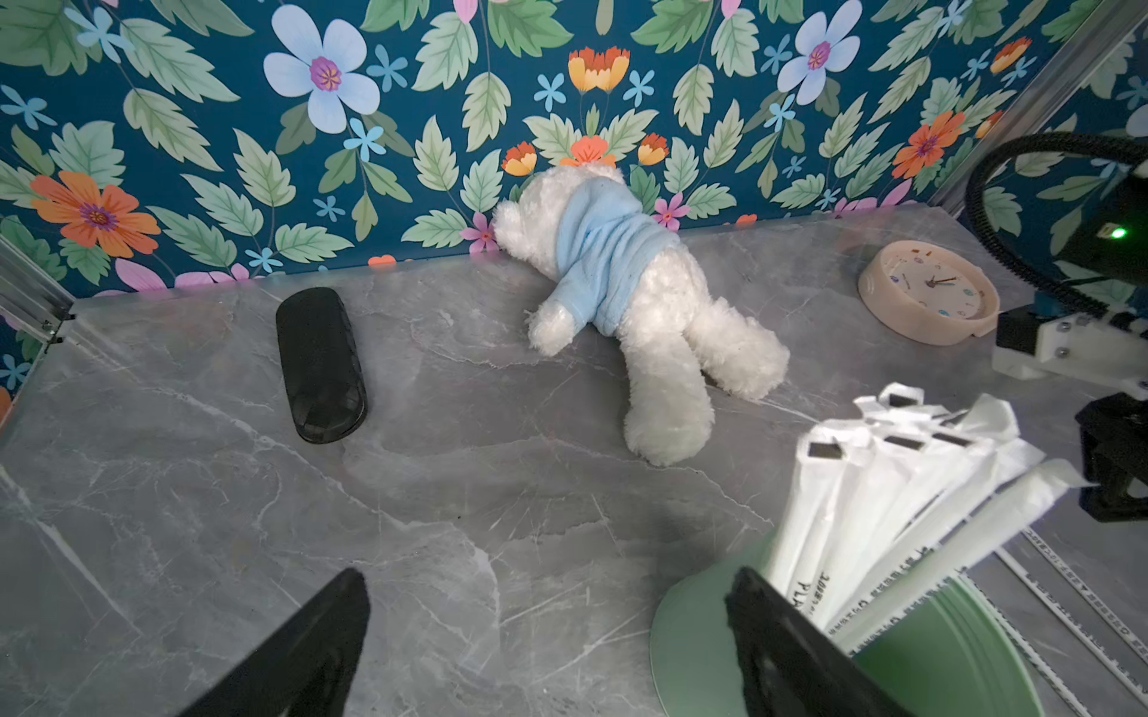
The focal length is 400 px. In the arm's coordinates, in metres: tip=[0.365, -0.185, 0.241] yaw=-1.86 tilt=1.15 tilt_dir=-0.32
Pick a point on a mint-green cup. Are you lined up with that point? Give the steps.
Mint-green cup: at (946, 665)
Going straight down, the gripper lands at: (533, 663)
Gap right in the picture ≈ 0.163 m
Gap up in the picture ≈ -0.009 m
Picture right, in the arm's axes = (cos(yaw), sin(yaw)) = (cos(-1.86), sin(-1.86)) = (-0.285, -0.958)
Picture up, in the arm's axes = (-sin(yaw), cos(yaw)) = (0.958, -0.285)
Move = gap right × picture right + gap up × picture up = 0.163 × (-0.285, -0.958) + (-0.009) × (0.958, -0.285) = (-0.055, -0.154) m
New position = tip + move = (0.365, -0.185) + (-0.055, -0.154) = (0.310, -0.339) m
Length of the move = √((-0.055)² + (-0.154)²) = 0.164 m
Lined up (within 0.02 m)? 0.164 ≥ 0.02, so no
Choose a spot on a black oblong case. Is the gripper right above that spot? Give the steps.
Black oblong case: at (313, 324)
Going straight down, the gripper lands at: (533, 663)
Gap right in the picture ≈ -0.218 m
Gap up in the picture ≈ 0.242 m
Picture right, in the arm's axes = (cos(yaw), sin(yaw)) = (cos(-1.86), sin(-1.86)) = (-0.285, -0.958)
Picture up, in the arm's axes = (-sin(yaw), cos(yaw)) = (0.958, -0.285)
Move = gap right × picture right + gap up × picture up = -0.218 × (-0.285, -0.958) + 0.242 × (0.958, -0.285) = (0.294, 0.140) m
New position = tip + move = (0.365, -0.185) + (0.294, 0.140) = (0.659, -0.045) m
Length of the move = √(0.294² + 0.140²) = 0.326 m
Lined up (within 0.02 m)? 0.326 ≥ 0.02, so no
